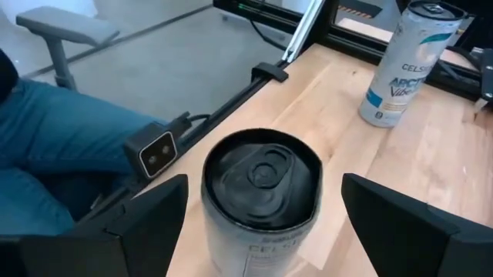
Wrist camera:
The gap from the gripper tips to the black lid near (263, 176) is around 0.3 cm.
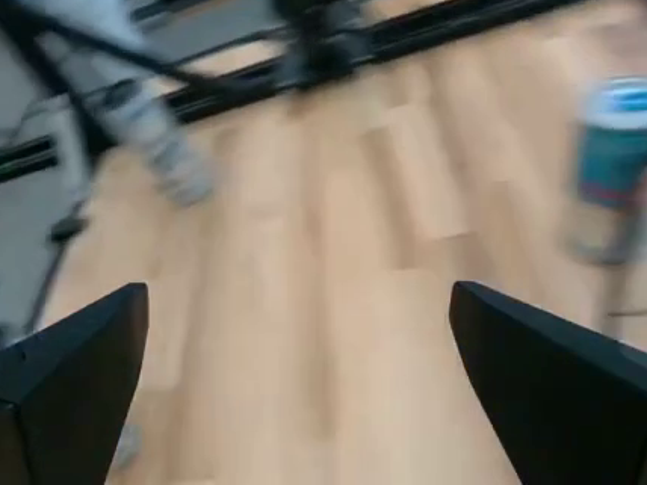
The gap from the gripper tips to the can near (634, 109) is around 28.3 cm.
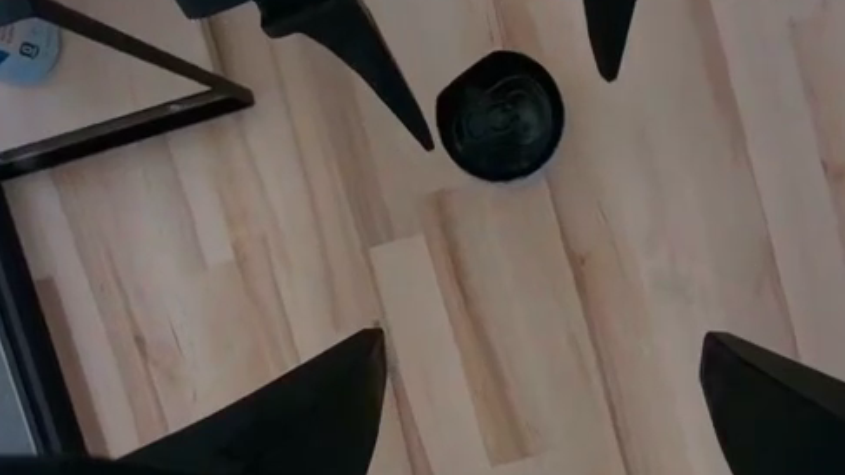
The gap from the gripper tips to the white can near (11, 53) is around 39.8 cm.
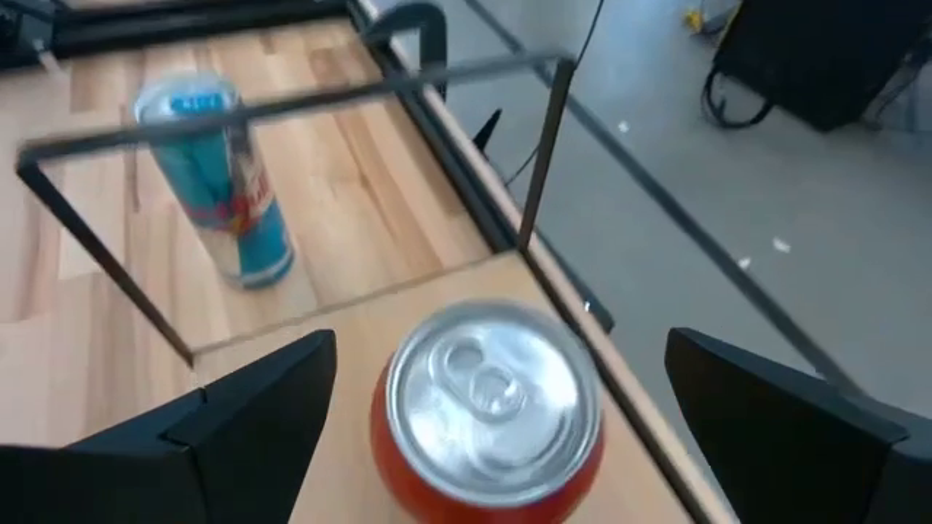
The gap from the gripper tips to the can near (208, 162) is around 20.8 cm.
